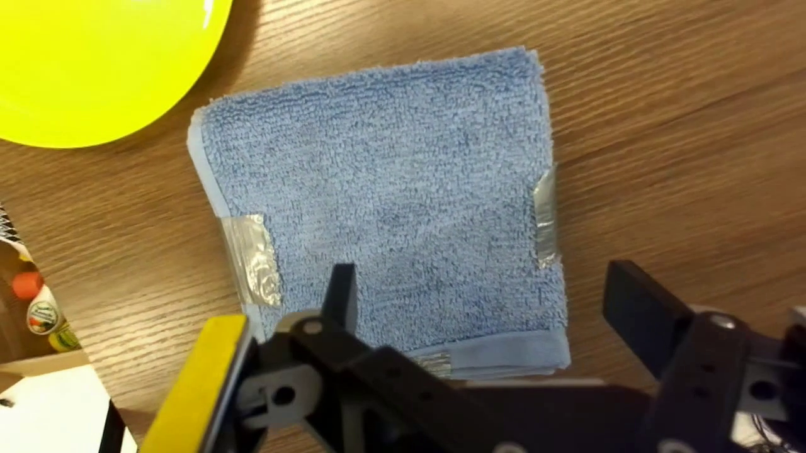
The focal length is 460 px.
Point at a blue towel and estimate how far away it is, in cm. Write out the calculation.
Position in the image: (390, 207)
Opposite edges: (231, 255), (554, 208)
Size in the image = √((554 - 231)² + (255 - 208)²) = 326 px
Physical size ≈ 16.7 cm
Depth = focal length · physical size / size in the image = 460 · 16.7 / 326 = 23.6 cm
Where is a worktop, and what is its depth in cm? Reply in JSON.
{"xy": [661, 158], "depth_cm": 24.5}
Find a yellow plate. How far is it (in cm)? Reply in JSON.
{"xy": [95, 70], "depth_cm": 23.5}
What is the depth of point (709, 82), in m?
0.234
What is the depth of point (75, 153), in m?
0.250
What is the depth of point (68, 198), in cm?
25.8
